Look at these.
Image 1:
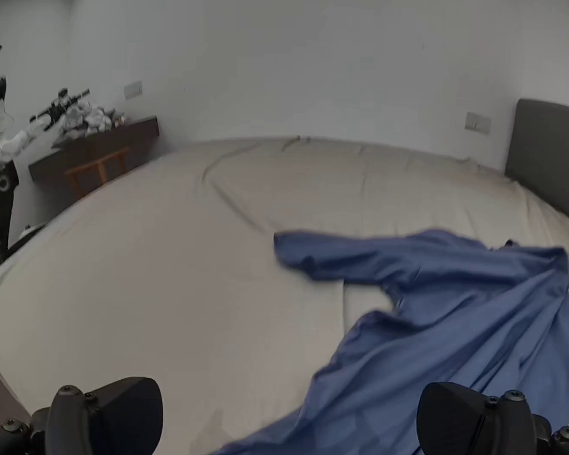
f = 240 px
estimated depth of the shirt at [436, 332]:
19.8 cm
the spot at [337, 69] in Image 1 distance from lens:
112.7 cm
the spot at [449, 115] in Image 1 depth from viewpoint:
108.3 cm
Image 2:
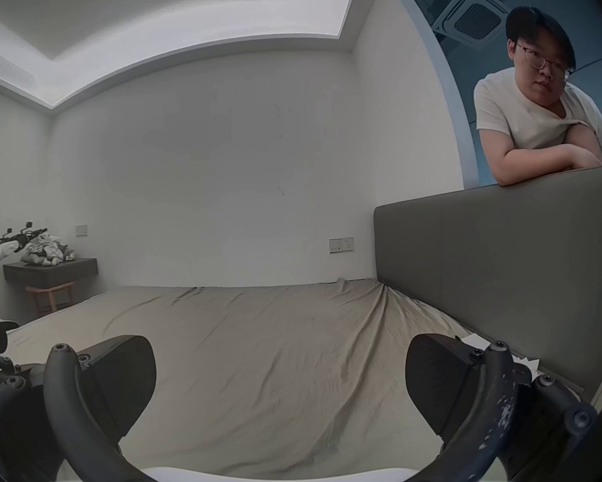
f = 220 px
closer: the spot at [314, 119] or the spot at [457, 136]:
the spot at [457, 136]
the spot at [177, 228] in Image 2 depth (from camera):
140.5 cm
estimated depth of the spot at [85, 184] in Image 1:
115.4 cm
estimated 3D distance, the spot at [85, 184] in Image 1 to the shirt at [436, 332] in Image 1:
170.0 cm
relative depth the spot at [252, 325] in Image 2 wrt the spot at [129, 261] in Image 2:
-48.2 cm
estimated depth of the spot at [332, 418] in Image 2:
39.1 cm
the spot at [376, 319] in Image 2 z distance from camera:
88.0 cm
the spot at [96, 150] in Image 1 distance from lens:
102.3 cm
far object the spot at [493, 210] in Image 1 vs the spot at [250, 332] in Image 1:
the spot at [493, 210] in Image 1
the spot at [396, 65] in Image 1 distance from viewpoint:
103.6 cm
